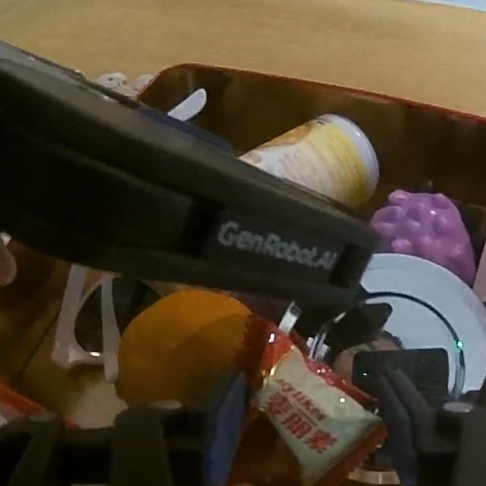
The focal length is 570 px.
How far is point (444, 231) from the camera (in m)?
0.209
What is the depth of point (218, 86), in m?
0.272
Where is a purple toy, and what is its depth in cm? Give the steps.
Position in the image: (422, 226)
Opposite edges: (379, 209), (471, 246)
Span in the image = sqrt((471 - 379)^2 + (246 - 209)^2) = 99 px
Physical span: about 3.8 cm
Distance = focal length * physical span / span in the image = 570 * 3.8 / 99 = 21.9 cm
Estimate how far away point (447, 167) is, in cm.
25.9
